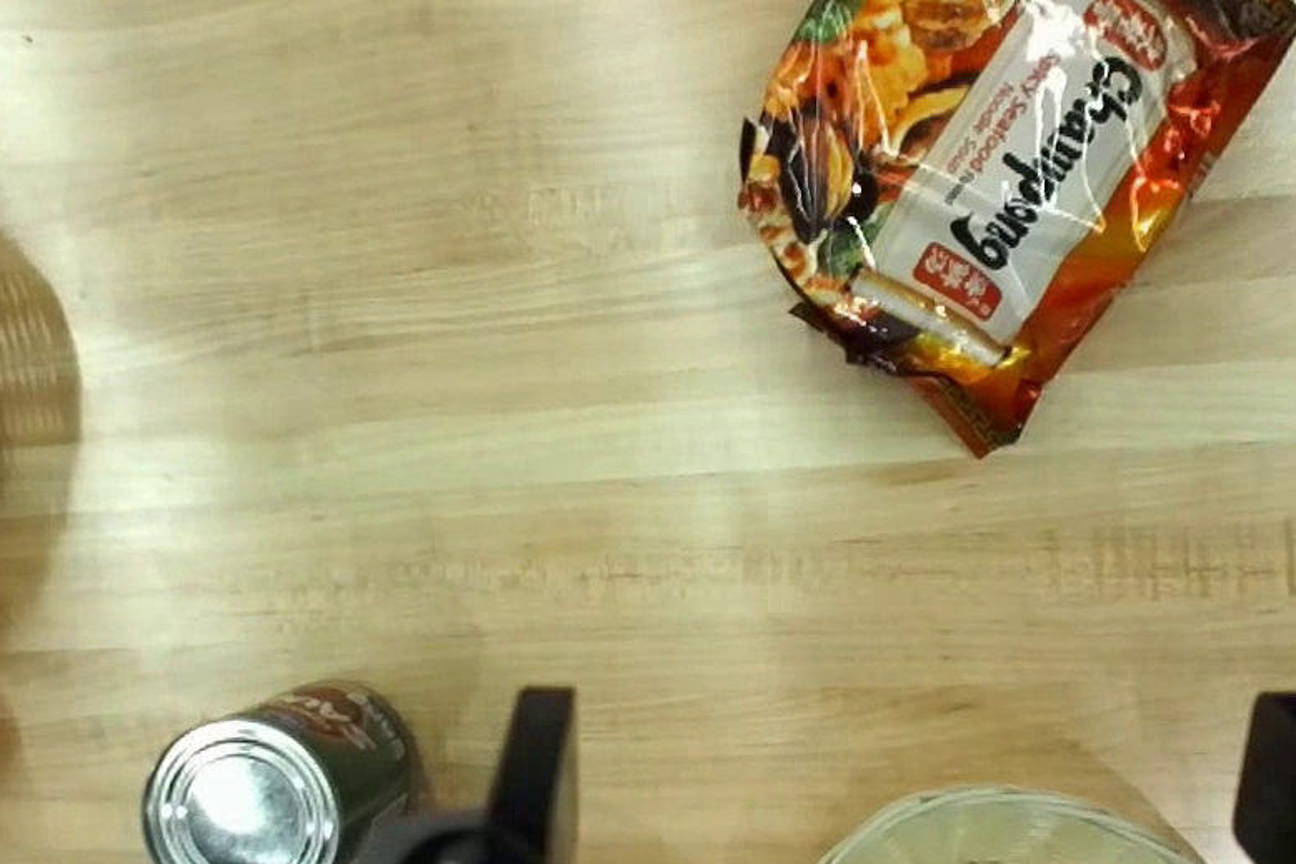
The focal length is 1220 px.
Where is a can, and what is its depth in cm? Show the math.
Pixel: (277, 784)
Edges: (151, 850), (414, 746)
Apparent size = √((414 - 151)² + (850 - 746)²) = 283 px
Real size ≈ 9.4 cm
Depth = focal length · real size / apparent size = 1220 · 9.4 / 283 = 40.5 cm
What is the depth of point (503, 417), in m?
0.443
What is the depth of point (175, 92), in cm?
44.6
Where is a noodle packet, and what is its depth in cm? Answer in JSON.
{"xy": [988, 135], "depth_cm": 37.1}
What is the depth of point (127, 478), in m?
0.466
